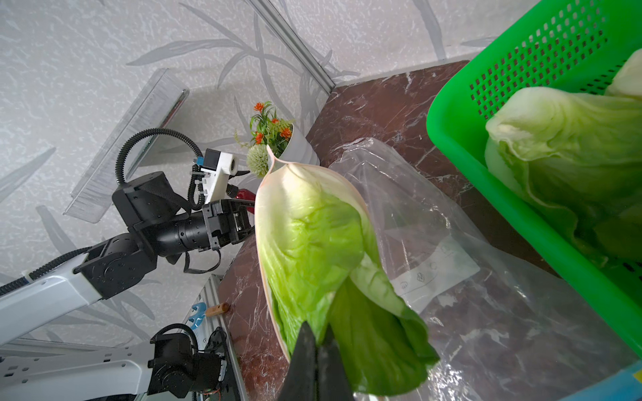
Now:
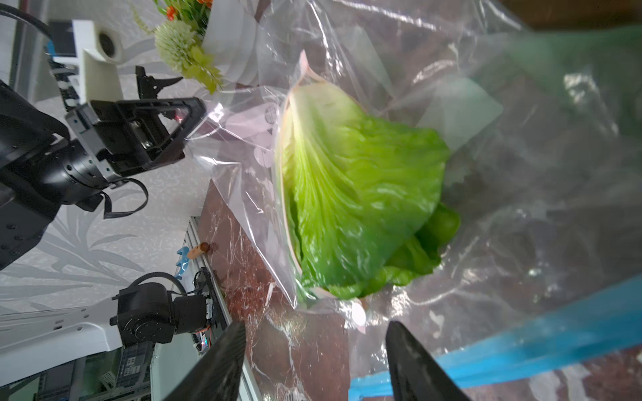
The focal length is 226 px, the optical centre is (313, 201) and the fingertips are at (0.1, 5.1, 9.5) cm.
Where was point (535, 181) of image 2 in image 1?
[492, 316]
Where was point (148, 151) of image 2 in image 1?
[238, 233]
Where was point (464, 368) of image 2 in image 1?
out of view
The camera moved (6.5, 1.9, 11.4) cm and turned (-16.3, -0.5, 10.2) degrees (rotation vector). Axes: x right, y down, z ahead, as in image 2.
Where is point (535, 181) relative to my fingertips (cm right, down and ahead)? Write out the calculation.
Match in image 1: (492, 316)
Lens distortion: small
Without the rotation = (492, 316) rotated by (16.3, 0.5, -10.2) degrees = (492, 214)
Parallax in x = 492 - 535 = -43 px
Pixels from centre = 492 - 313 = 179 px
Depth = (focal length · move right - pixels from centre · move ahead) / parallax = (226 · 6.5 - 179 · 11.4) / (-43) = (1469 - 2040.6) / (-43) = -571.6 / (-43) = 13.3 cm
Right of the camera ≈ 13.2 cm
Down from the camera ≈ -1.1 cm
From the fingertips = (right, down, depth) - fingertips = (13.2, -1.1, 13.3) - (0.1, 5.1, 9.5) = (13.1, -6.2, 3.8) cm
Between the fingers? no
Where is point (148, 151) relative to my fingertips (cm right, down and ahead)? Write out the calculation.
Match in image 1: (238, 233)
Lens distortion: small
Without the rotation = (238, 233) rotated by (16.3, 0.5, -10.2) degrees = (242, 181)
Parallax in x = 242 - 148 = 94 px
Pixels from centre = 242 - 313 = -71 px
Depth = (focal length · move right - pixels from centre · move ahead) / parallax = (226 · 6.5 - (-71) · 11.4) / 94 = (1469 - (-809.4)) / 94 = 2278.4 / 94 = 24.2 cm
Right of the camera ≈ -17.7 cm
Down from the camera ≈ -5.1 cm
From the fingertips = (right, down, depth) - fingertips = (-17.7, -5.1, 24.2) - (0.1, 5.1, 9.5) = (-17.8, -10.2, 14.7) cm
Between the fingers? no
